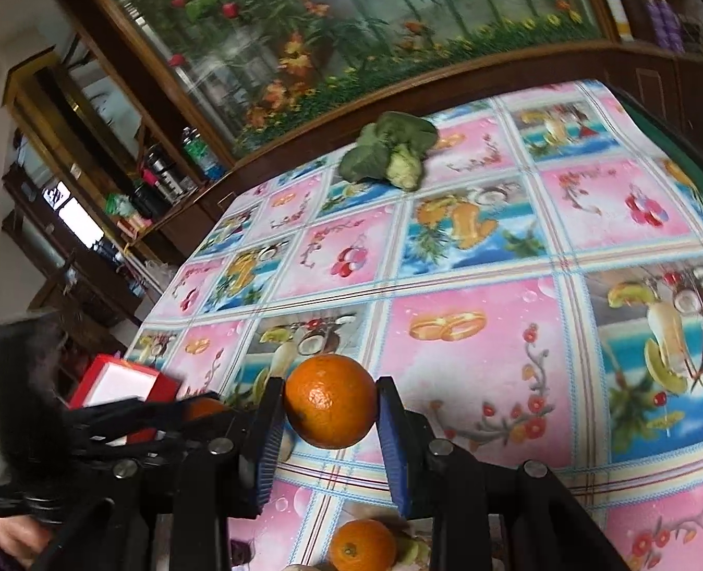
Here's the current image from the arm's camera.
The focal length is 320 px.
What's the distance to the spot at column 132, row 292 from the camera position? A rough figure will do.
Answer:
~3240 millimeters.
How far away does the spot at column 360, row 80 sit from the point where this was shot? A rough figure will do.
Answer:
~1095 millimeters.
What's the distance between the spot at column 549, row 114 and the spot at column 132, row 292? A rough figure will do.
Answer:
~4131 millimeters.
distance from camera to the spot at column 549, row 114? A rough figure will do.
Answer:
~321 millimeters.
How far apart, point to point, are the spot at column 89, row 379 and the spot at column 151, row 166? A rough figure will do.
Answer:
~1696 millimeters.
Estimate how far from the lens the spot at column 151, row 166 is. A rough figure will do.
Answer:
~1597 millimeters.
